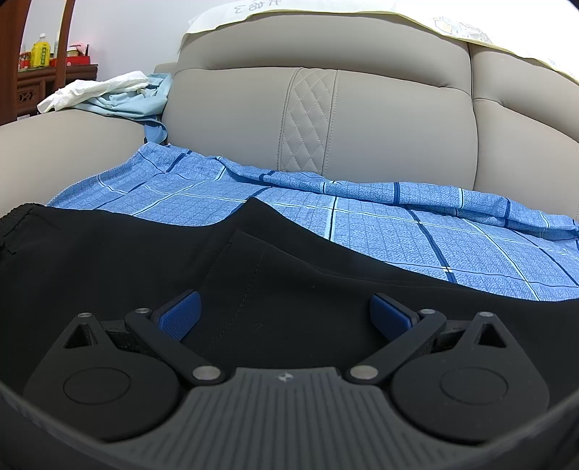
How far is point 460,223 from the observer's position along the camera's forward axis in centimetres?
30.5

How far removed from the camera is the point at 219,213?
282mm

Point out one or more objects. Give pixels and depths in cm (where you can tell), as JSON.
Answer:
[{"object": "blue checked cloth", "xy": [416, 231], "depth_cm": 26.5}, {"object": "sofa backrest", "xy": [325, 119], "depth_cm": 43.5}, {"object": "black pants", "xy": [152, 260]}]

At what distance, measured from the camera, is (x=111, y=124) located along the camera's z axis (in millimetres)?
433

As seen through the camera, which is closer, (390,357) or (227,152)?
(390,357)

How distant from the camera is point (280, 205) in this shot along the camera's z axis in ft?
1.029

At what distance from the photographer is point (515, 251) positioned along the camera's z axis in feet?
0.778

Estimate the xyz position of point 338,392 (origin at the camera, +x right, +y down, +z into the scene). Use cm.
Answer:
(1.1, 3.5, 4.9)

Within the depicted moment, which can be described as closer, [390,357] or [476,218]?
[390,357]

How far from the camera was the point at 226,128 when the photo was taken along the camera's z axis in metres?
0.483

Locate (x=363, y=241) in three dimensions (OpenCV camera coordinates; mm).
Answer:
(69, 10, 236)

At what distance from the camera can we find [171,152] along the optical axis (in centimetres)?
47.2

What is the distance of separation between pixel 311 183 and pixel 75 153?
15.73 inches

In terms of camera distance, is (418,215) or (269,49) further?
(269,49)

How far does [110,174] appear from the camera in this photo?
0.385m

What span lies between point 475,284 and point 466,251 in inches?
2.46

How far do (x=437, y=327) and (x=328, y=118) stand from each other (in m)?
0.424

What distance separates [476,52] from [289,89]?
1.441 ft
